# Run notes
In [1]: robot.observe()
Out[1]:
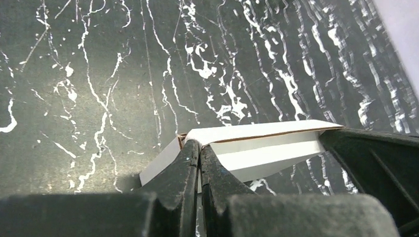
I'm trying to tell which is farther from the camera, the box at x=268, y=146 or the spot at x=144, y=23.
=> The spot at x=144, y=23 sits farther back.
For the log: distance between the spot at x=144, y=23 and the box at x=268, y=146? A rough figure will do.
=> ~180 millimetres
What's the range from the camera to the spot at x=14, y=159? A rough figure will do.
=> 172 millimetres or so.
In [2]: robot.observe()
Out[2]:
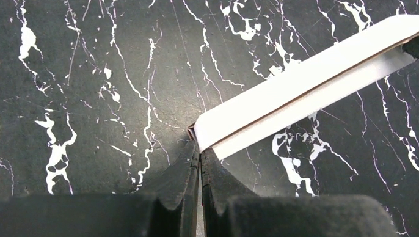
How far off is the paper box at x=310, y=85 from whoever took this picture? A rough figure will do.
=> Looks like 148 millimetres.
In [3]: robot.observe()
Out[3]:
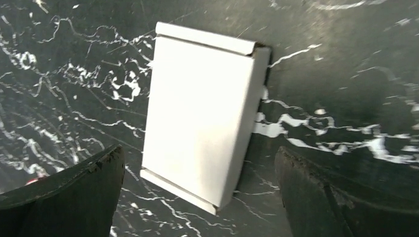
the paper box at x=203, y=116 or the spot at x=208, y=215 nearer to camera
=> That's the paper box at x=203, y=116.
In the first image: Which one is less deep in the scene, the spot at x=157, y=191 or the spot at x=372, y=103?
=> It looks like the spot at x=157, y=191 is nearer.
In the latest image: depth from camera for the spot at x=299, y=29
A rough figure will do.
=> Close to 173 millimetres.
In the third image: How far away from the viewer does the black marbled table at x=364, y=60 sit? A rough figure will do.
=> Around 158 millimetres.
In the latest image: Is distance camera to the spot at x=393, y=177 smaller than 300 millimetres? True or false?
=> True
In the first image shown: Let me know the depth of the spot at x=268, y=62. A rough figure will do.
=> 348 millimetres or so.
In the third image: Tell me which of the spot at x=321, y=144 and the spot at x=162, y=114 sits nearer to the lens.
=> The closer one is the spot at x=321, y=144.
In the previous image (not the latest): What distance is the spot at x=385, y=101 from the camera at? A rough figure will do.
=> Depth: 272 millimetres.
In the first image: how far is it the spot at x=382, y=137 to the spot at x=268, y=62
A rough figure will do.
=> Roughly 197 millimetres.
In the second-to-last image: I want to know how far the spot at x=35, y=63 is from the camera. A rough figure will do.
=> It's 208 millimetres away.
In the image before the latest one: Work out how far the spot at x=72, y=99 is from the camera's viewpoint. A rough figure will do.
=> Roughly 210 millimetres from the viewpoint.
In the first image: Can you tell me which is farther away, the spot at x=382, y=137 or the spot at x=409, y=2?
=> It would be the spot at x=409, y=2.
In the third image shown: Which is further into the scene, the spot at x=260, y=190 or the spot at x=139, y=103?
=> The spot at x=139, y=103 is the farther one.
